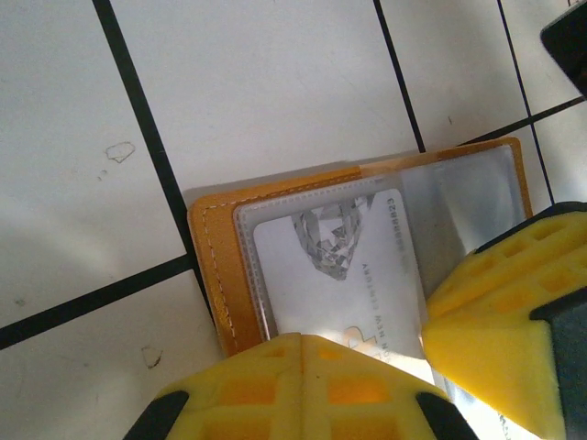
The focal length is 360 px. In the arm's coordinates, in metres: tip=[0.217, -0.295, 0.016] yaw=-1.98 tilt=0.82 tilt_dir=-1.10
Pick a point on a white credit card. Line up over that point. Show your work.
White credit card: pixel (339, 275)
Spot straight below the gripper: (278, 347)
Gap right in the picture ≈ 0.015 m
Gap up in the picture ≈ 0.020 m
Picture right, in the arm's axes = (cos(yaw), sin(yaw)) = (cos(-1.98), sin(-1.98)) = (-0.398, -0.917)
Picture up, in the arm's axes = (-sin(yaw), cos(yaw)) = (0.917, -0.398)
Move = gap right × picture right + gap up × picture up = 0.015 × (-0.398, -0.917) + 0.020 × (0.917, -0.398) = (0.012, -0.022) m
New position = tip + move = (0.217, -0.295) + (0.012, -0.022) = (0.229, -0.317) m
Length of the move = √(0.012² + (-0.022)²) = 0.025 m
Already lined up (within 0.02 m)? 0.025 ≥ 0.02, so no
